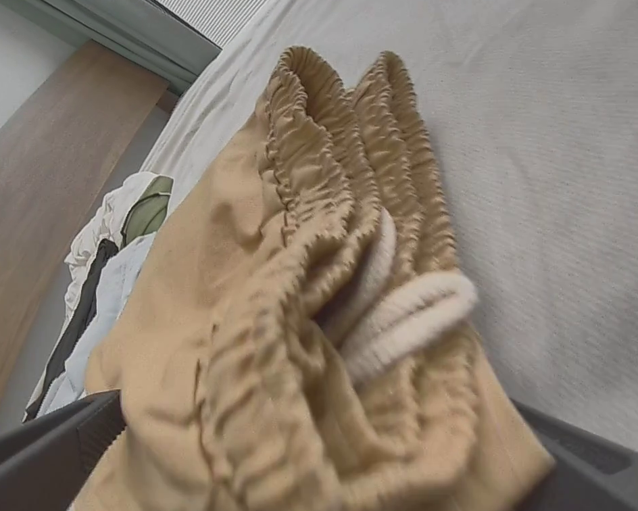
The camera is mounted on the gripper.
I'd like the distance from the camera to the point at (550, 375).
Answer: The depth is 7 centimeters.
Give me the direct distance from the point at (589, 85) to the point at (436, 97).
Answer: It comes to 7 centimeters.
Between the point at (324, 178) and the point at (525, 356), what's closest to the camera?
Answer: The point at (525, 356) is in front.
